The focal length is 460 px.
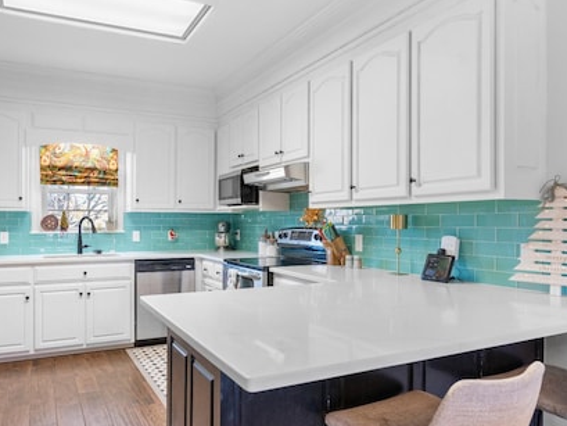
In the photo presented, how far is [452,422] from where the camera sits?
1156 mm

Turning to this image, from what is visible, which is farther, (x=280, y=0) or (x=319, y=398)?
(x=280, y=0)

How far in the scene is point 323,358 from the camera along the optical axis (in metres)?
1.19

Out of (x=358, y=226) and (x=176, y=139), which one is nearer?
(x=358, y=226)

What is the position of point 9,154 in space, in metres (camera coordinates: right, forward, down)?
(-2.41, 3.83, -0.51)

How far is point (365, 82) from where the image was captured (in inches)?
110

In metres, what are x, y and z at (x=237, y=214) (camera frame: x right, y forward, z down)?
(-0.53, 5.20, 0.02)

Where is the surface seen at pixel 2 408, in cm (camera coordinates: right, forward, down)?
(-180, 273, 125)

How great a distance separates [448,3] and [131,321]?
3.43 m

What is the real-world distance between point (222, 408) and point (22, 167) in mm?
3471

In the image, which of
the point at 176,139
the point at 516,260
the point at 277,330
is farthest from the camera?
the point at 176,139

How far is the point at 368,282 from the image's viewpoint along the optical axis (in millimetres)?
2565

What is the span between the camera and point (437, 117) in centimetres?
234

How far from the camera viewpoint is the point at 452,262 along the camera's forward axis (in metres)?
2.55

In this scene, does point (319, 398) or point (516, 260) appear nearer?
point (319, 398)

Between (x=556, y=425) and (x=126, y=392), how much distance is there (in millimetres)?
2513

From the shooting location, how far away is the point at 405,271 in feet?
9.80

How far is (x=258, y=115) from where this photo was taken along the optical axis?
4.01 metres

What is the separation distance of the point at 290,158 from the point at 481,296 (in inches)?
70.9

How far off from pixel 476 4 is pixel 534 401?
1.70 metres

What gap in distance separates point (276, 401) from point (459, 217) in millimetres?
1695

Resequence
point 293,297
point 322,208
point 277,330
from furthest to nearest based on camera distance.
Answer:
point 322,208, point 293,297, point 277,330

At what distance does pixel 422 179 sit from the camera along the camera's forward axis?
2.41 meters
